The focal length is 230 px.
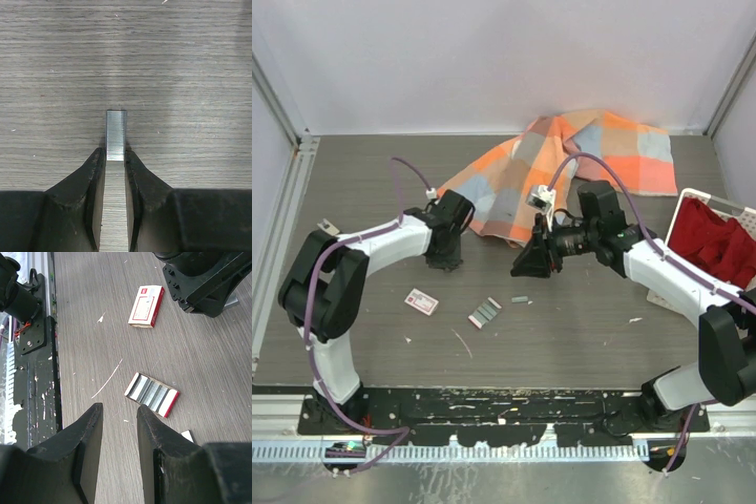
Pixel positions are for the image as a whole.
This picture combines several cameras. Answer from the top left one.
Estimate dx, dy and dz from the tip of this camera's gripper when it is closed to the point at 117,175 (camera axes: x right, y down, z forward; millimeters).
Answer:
(2, 16, 10)

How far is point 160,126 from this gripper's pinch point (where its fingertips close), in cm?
3.6

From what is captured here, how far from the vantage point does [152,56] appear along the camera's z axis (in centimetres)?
12.3

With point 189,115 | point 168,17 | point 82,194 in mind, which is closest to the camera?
point 82,194

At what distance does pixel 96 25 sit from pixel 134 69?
0.030m

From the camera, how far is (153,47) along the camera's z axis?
121 mm

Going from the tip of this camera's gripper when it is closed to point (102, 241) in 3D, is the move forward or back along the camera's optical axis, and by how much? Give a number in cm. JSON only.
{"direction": "forward", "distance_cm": 4.1}

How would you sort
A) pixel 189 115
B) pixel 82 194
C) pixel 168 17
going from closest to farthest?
pixel 82 194
pixel 168 17
pixel 189 115

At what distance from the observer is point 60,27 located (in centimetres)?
11.6

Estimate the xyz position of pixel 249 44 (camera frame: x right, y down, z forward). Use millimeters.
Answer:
(65, -43, 121)

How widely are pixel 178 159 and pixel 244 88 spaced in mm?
58

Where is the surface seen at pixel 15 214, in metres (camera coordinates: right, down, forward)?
(-0.016, 0.013, 0.031)

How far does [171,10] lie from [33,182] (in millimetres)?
141

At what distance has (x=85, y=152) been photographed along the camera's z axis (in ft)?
0.492

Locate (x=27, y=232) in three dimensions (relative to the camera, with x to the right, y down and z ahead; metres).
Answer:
(-0.013, 0.014, 0.030)

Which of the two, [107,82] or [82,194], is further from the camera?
[107,82]

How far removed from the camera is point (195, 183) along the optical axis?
16.2 centimetres

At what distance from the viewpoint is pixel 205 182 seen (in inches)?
6.37

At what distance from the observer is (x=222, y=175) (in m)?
0.159

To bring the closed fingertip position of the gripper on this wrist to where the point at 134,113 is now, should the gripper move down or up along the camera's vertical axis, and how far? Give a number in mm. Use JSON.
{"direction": "up", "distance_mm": 26}

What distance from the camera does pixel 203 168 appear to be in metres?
0.157

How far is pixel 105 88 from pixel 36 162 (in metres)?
0.072

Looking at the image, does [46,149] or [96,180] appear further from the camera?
[46,149]

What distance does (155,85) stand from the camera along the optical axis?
130 mm

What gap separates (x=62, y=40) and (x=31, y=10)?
0.066 ft

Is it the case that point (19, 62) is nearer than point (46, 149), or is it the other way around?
point (19, 62)

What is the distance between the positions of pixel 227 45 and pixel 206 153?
2.69 inches
